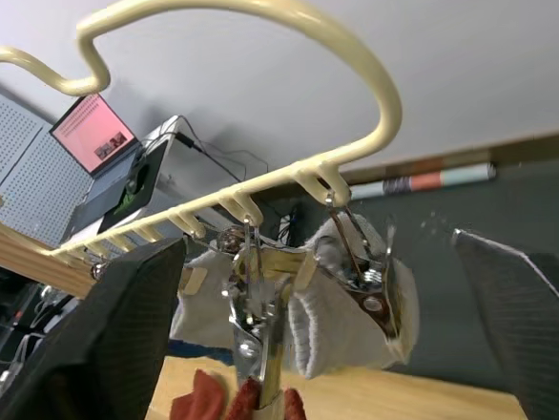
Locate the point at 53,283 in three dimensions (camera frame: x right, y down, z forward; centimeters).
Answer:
(-29.1, 9.6, 48.8)

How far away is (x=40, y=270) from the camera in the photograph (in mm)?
473

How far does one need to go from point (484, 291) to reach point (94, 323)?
0.08 metres

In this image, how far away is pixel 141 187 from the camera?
1.05m

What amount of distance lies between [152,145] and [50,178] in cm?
67.1

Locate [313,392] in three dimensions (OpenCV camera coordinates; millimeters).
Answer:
(33, 177, 361)

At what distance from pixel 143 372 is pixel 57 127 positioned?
1484 millimetres

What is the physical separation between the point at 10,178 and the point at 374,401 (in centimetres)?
162.6

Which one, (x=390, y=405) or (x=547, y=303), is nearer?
(x=547, y=303)

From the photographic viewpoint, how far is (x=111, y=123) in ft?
4.02

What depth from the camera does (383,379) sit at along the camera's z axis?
1.082ft

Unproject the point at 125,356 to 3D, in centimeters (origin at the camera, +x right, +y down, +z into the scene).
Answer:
(-2.8, 2.6, 6.8)

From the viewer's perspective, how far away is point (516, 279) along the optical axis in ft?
0.24

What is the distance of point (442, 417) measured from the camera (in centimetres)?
28.5

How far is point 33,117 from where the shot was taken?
58.82 inches

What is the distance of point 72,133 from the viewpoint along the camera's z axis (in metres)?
1.31

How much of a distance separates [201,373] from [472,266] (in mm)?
424

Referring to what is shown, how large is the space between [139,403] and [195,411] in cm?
41.1

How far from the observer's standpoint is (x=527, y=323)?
0.232 feet

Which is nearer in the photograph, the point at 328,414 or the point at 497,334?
the point at 497,334
